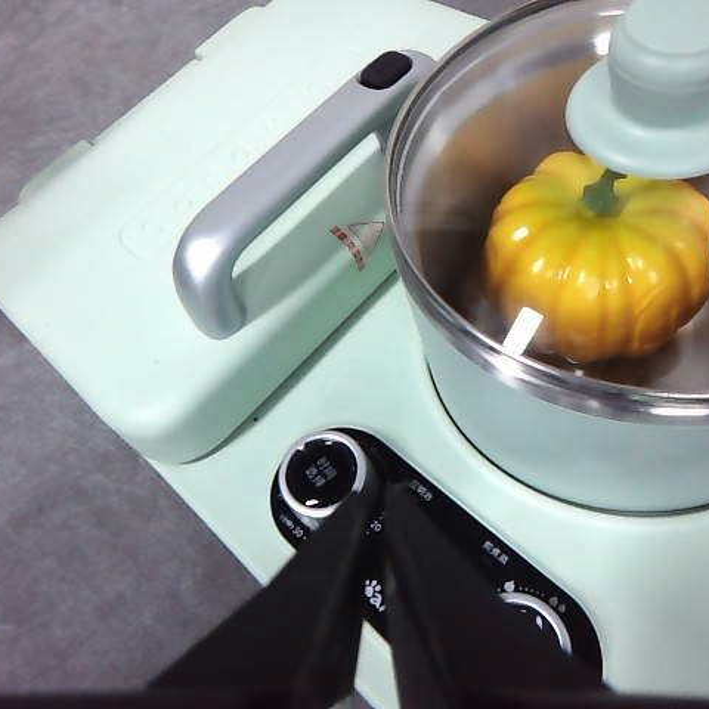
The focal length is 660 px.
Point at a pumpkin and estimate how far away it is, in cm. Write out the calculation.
Location: (600, 263)
Endpoints: (489, 232), (708, 294)
Size in pixels = √((708 - 489)² + (294 - 232)²) = 228 px
Actual size ≈ 7.8 cm
Depth = focal length · actual size / size in pixels = 660 · 7.8 / 228 = 22.6 cm
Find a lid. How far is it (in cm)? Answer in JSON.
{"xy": [668, 81], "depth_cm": 15.7}
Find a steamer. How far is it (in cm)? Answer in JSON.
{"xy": [627, 429], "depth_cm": 16.9}
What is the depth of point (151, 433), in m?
0.257
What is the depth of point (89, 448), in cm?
35.8
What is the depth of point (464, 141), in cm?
23.8
